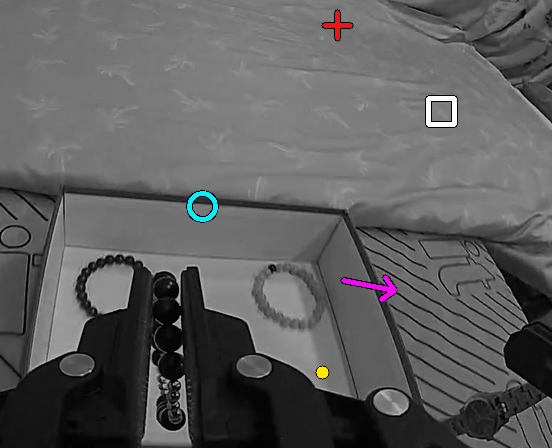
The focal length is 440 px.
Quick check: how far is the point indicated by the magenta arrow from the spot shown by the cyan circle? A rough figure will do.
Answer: 20 centimetres
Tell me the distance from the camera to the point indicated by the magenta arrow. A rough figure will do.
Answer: 41 centimetres
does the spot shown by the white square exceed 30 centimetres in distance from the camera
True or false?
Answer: true
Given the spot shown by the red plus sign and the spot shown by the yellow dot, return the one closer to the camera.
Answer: the spot shown by the yellow dot
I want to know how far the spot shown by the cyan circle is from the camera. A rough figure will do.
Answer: 33 centimetres
